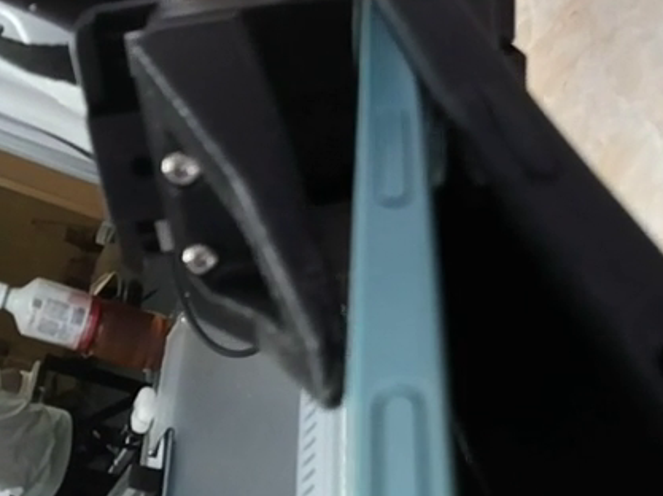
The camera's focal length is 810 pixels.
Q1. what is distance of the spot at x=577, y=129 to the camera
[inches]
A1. ~14.3 inches.

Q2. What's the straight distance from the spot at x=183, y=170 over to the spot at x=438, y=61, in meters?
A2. ~0.065 meters.

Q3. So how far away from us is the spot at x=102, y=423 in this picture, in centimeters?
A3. ~381.3 centimeters.

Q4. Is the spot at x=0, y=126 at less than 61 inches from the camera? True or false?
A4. True.

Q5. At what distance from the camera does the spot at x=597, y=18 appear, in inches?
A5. ~14.9 inches.

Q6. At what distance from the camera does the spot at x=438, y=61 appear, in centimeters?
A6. ~9.8 centimeters.

